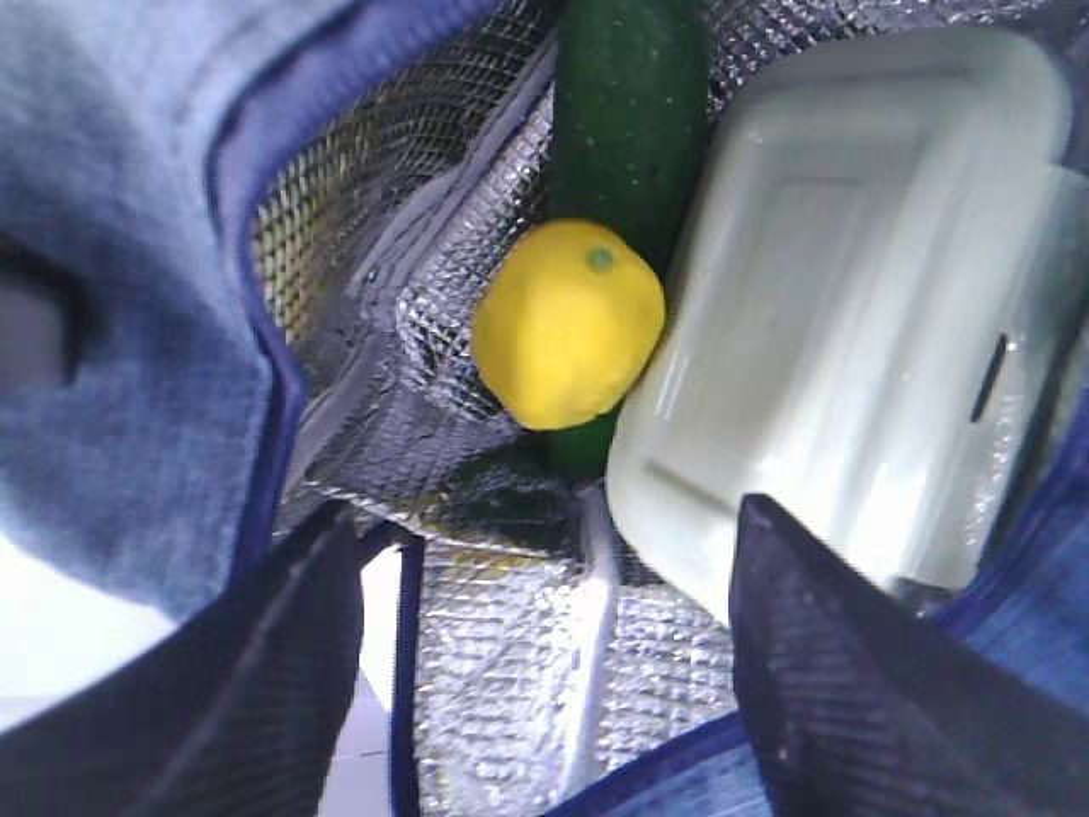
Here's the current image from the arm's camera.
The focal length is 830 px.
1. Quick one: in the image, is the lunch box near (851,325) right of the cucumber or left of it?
Right.
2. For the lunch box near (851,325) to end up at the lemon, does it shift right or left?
Left.
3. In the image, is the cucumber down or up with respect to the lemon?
Up.
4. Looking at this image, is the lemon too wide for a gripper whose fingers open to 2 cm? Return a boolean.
True
